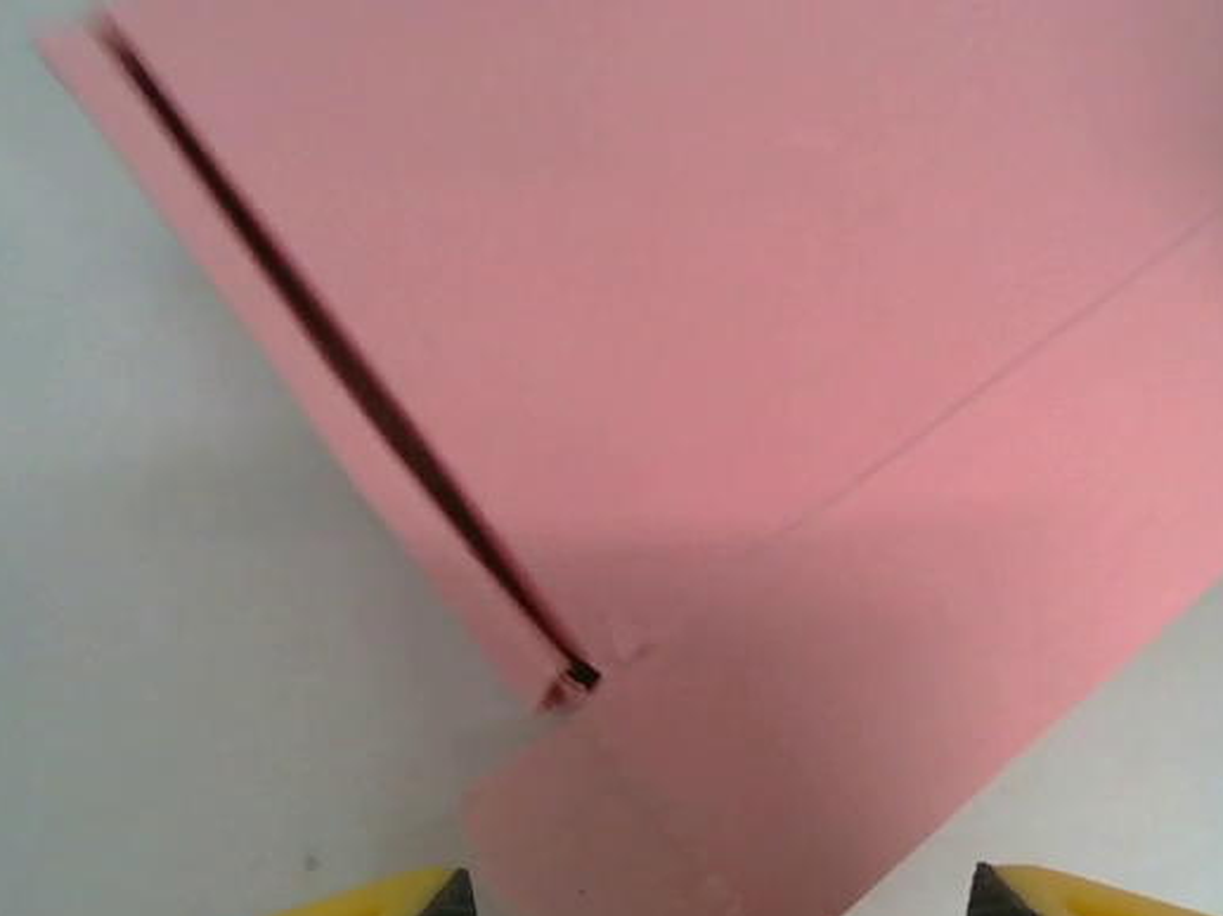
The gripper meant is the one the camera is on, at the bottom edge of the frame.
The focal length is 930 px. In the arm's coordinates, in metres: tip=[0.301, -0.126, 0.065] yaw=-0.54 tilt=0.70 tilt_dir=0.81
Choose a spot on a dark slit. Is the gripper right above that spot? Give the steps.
Dark slit: at (353, 363)
Where the gripper would land: (702, 898)
Error right in the picture ≈ -0.043 m
Error up in the picture ≈ 0.062 m
Picture right, in the arm's axes = (cos(yaw), sin(yaw)) = (cos(-0.54), sin(-0.54)) = (0.858, -0.514)
Picture up, in the arm's axes = (-sin(yaw), cos(yaw)) = (0.514, 0.858)
Move = error right · picture right + error up · picture up = -0.043 · (0.858, -0.514) + 0.062 · (0.514, 0.858) = (-0.005, 0.075) m
Target = tip + move = (0.301, -0.126) + (-0.005, 0.075) = (0.296, -0.051) m
Length of the move = √((-0.005)² + 0.075²) = 0.075 m
Lined up (within 0.02 m)? 0.075 ≥ 0.02, so no
